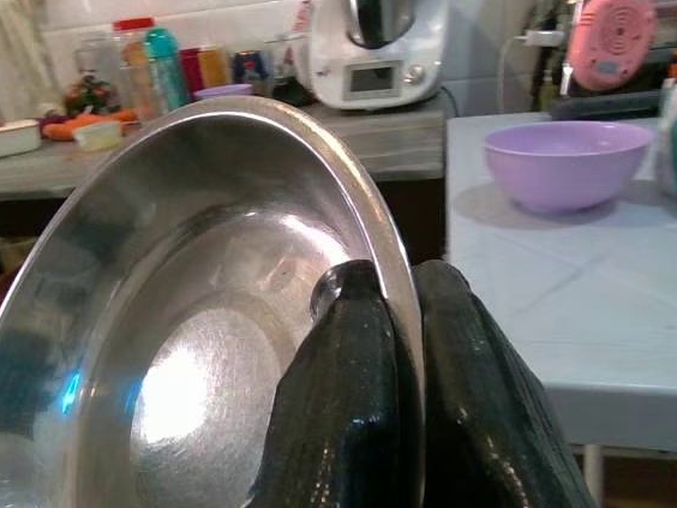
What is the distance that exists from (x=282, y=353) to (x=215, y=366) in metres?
0.027

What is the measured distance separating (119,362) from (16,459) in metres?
0.042

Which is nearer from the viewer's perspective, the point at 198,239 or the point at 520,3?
the point at 198,239

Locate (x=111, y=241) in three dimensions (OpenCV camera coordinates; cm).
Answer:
(-7.9, -0.4, 16.8)

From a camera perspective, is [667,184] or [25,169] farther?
[25,169]

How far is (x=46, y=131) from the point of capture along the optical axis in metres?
1.121

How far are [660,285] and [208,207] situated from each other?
0.288 metres

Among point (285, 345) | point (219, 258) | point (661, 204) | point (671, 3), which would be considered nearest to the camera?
point (285, 345)

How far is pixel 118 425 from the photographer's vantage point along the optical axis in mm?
162

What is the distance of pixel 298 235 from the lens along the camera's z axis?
0.139 metres

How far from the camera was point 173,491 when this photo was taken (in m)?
0.138

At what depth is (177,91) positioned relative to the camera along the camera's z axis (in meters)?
1.095

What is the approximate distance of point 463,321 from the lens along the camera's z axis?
0.072 metres

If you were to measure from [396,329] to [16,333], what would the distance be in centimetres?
14.6

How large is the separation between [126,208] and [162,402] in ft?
0.212

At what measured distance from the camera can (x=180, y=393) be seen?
15.1 cm

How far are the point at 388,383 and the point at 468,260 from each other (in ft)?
1.055

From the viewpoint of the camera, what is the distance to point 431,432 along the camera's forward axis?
6.4 cm

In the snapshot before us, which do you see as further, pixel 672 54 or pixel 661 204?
pixel 672 54

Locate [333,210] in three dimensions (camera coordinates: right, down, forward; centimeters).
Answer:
(-0.1, -1.1, 12.3)

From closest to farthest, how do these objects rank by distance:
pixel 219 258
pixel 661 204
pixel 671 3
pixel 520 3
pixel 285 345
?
pixel 285 345 < pixel 219 258 < pixel 661 204 < pixel 671 3 < pixel 520 3

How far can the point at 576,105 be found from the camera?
74.3 cm

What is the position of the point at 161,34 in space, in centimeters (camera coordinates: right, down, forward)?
(-38.2, -47.4, 104.6)
